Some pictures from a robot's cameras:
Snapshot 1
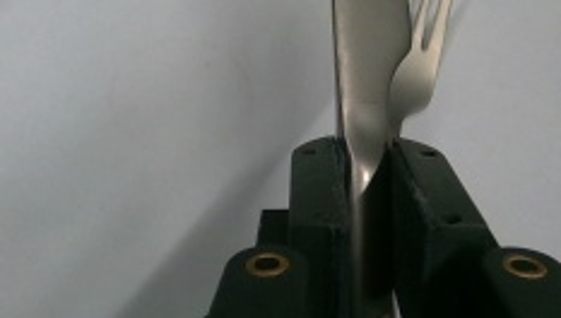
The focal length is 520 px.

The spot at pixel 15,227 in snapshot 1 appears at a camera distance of thirteen centimetres.
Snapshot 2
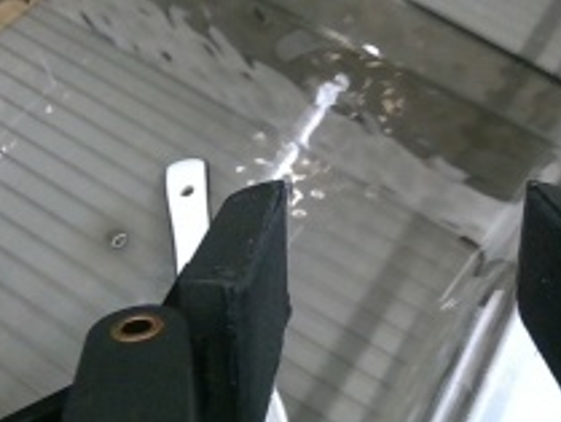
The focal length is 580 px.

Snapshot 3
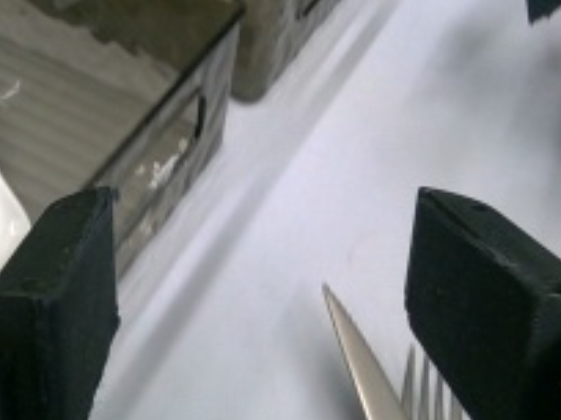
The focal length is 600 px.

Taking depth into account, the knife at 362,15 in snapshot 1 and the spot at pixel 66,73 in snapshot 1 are nine centimetres apart.
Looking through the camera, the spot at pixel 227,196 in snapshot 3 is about twenty-seven centimetres away.
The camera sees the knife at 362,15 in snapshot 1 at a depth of ten centimetres.
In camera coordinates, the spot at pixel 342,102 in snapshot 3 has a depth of thirty-two centimetres.
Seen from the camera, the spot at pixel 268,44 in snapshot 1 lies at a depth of sixteen centimetres.
